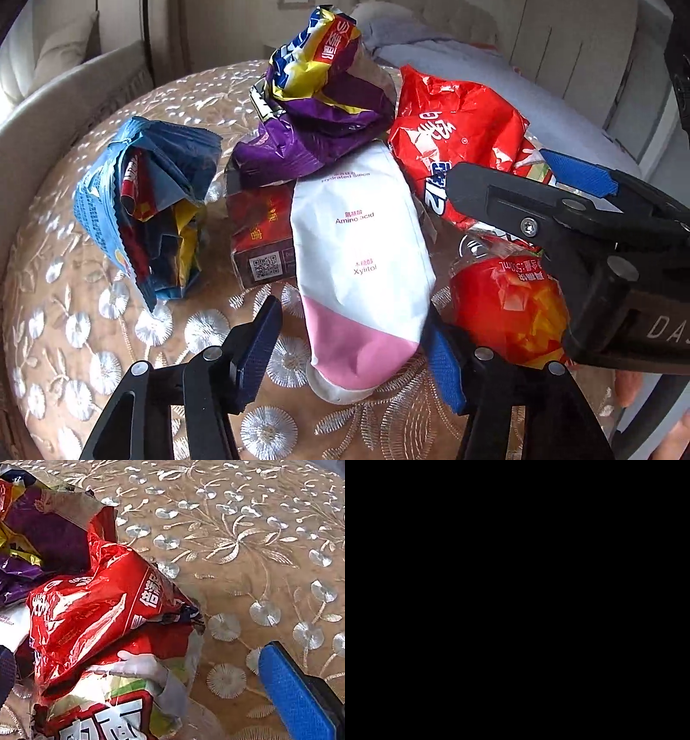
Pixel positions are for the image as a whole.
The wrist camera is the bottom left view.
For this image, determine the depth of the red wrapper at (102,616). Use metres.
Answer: The camera is 0.102m from the red wrapper at (102,616).
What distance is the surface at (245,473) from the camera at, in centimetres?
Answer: About 41.0cm from the camera.
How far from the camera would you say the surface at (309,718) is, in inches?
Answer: I'd estimate 3.1in.
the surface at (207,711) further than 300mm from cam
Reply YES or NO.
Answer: NO
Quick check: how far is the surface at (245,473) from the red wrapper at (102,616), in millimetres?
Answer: 384mm or so.
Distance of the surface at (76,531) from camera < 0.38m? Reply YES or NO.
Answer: YES
